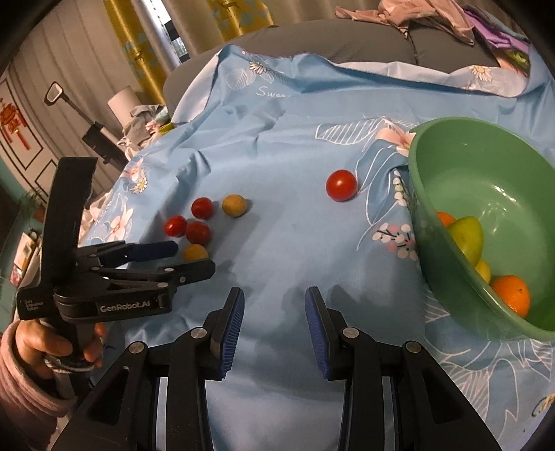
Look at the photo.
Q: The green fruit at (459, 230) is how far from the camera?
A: approximately 95 mm
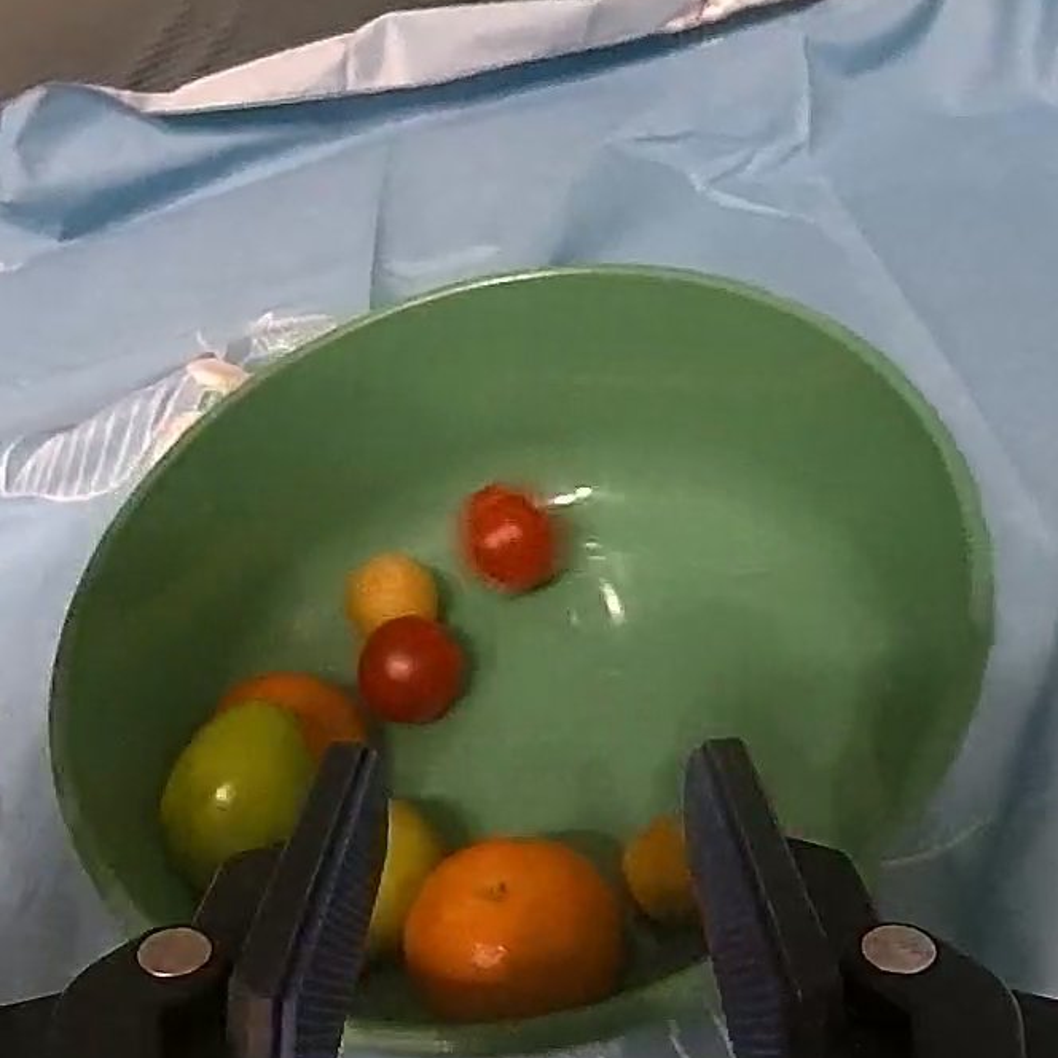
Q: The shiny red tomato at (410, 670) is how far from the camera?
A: approximately 256 mm
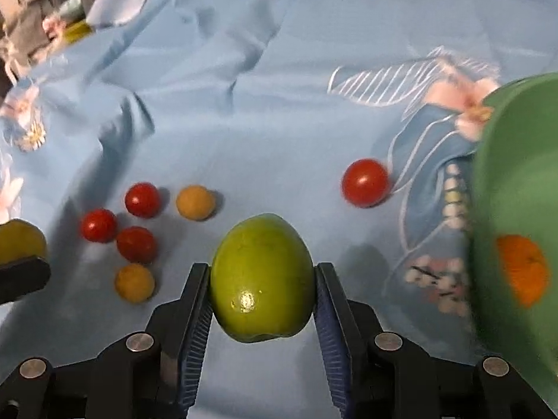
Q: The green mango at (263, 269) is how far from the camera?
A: approximately 100 mm
